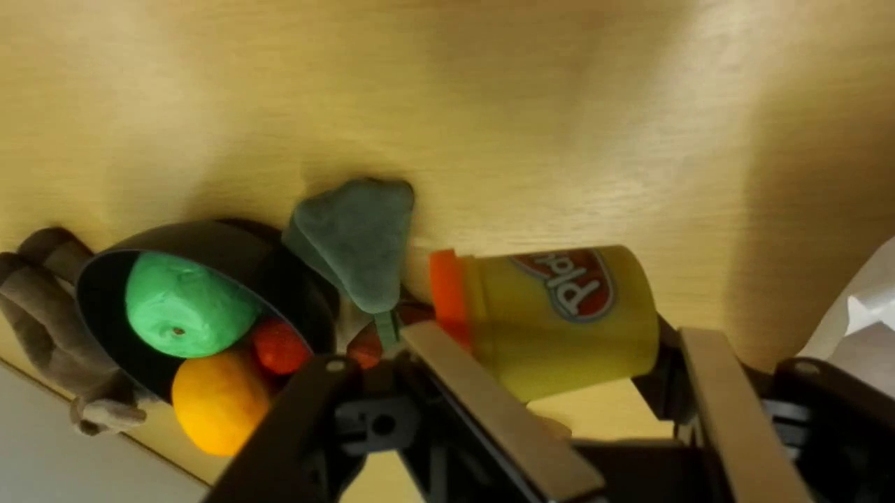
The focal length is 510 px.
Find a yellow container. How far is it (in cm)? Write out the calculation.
Pixel: (551, 316)
Opposite edges: (543, 252), (546, 395)
Size in pixels = √((546 − 543)² + (395 − 252)²) = 143 px
Real size ≈ 3.9 cm
Depth = focal length × real size / size in pixels = 510 × 3.9 / 143 = 13.9 cm
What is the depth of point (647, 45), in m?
0.218
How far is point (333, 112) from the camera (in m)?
0.278
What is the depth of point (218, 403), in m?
0.322
